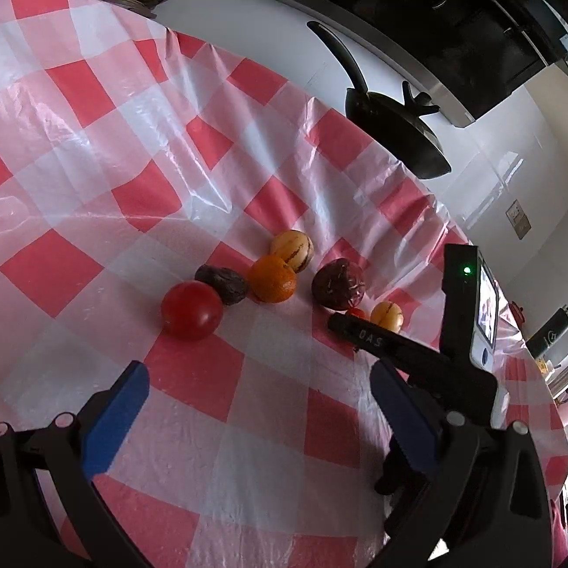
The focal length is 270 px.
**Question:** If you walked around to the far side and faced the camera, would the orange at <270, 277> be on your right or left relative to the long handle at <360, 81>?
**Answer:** right

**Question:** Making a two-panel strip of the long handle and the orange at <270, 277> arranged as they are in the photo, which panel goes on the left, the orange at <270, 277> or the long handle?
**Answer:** the orange

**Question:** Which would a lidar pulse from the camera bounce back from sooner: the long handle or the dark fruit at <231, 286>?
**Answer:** the dark fruit

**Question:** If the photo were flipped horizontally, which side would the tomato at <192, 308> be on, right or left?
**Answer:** right

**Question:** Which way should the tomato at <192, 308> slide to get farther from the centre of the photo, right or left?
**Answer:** left

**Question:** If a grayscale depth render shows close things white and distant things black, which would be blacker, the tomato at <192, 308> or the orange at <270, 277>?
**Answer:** the orange

